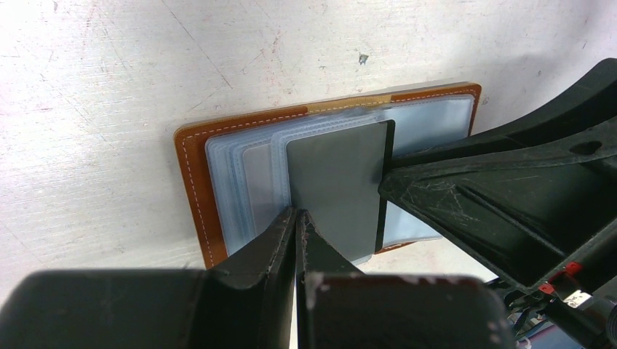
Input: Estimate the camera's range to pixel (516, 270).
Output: 5.5 inches
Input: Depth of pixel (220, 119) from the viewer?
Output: 5.1 inches
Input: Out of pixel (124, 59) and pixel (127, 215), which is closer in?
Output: Pixel (124, 59)
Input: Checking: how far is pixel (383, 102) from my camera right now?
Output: 6.1 inches
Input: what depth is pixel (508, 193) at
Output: 5.3 inches
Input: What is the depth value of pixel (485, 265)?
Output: 5.6 inches
